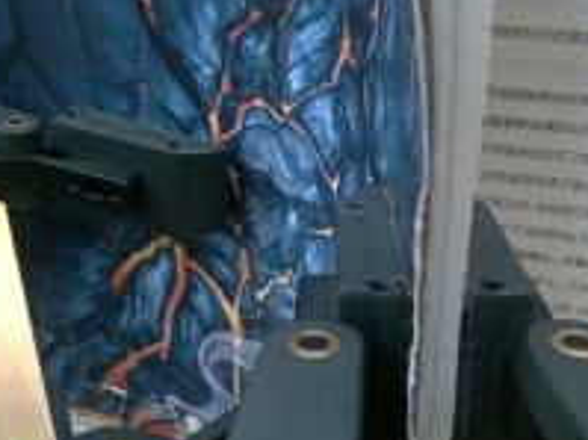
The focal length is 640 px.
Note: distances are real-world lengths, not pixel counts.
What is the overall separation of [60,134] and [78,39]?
2.9 cm

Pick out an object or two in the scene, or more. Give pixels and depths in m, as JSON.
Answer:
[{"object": "cover", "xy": [199, 69], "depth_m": 0.139}]

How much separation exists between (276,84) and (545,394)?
0.265ft

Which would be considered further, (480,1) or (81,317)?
(81,317)

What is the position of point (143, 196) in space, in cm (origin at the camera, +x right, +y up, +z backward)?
(-3.4, 0.6, -15.1)

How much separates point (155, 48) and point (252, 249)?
5.4cm

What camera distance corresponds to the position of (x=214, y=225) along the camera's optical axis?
0.512 feet

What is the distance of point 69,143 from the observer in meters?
0.150

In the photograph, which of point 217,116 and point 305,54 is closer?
point 305,54

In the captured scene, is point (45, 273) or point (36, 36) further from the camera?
point (45, 273)

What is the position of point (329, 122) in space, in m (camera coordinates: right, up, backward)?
(0.007, 0.018, -0.120)

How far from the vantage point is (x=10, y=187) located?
151 millimetres

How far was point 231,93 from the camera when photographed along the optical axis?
0.436 feet

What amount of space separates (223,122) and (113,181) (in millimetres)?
29

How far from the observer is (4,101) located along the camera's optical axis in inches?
7.08

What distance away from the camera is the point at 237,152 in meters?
0.146

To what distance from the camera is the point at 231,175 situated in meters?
0.141

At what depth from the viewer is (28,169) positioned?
0.150 m
